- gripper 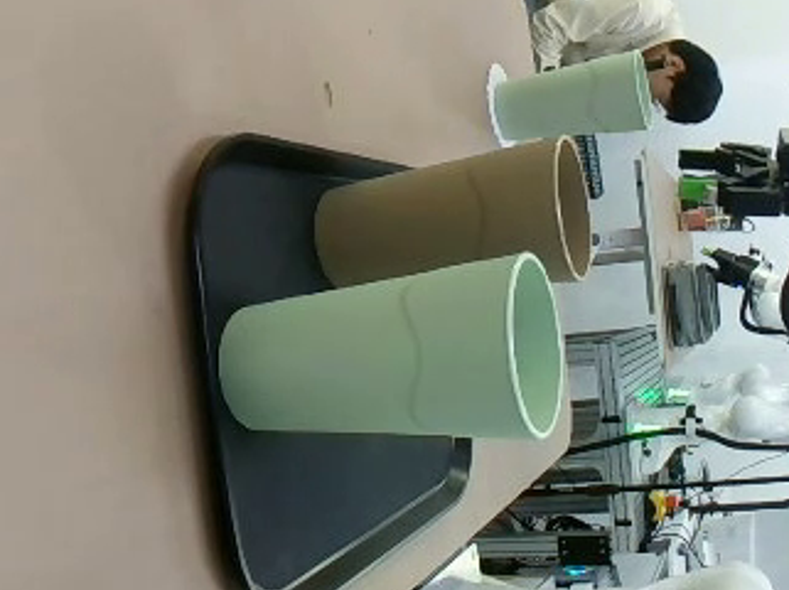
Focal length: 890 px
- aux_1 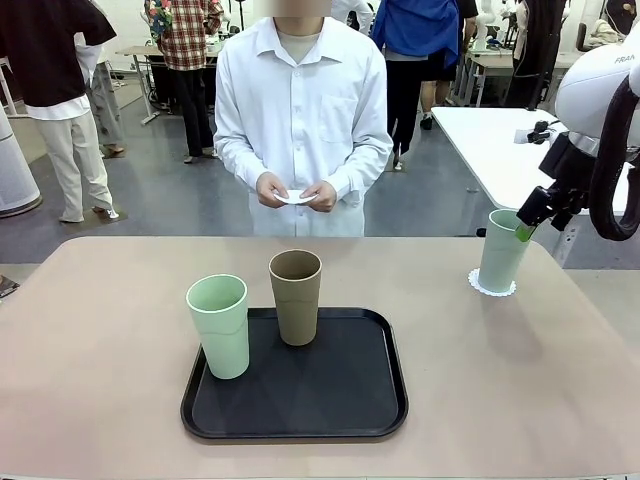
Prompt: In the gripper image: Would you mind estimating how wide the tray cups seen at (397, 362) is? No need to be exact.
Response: 7 cm

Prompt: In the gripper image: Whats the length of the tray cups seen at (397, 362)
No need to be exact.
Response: 17 cm

